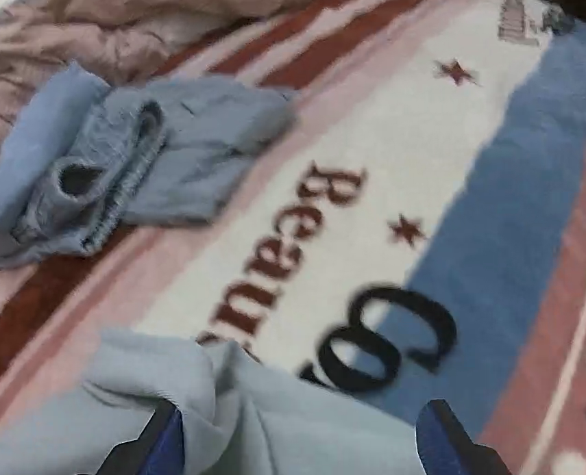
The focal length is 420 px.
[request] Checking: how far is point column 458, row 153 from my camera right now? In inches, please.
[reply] 12.0 inches.
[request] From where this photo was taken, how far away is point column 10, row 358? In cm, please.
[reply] 27.1 centimetres.
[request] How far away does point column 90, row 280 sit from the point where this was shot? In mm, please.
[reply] 306 millimetres.
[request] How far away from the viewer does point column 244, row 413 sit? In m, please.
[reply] 0.176 metres.
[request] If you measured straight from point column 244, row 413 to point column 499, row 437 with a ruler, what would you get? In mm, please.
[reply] 120 millimetres.
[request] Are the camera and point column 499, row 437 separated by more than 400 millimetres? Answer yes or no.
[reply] No.
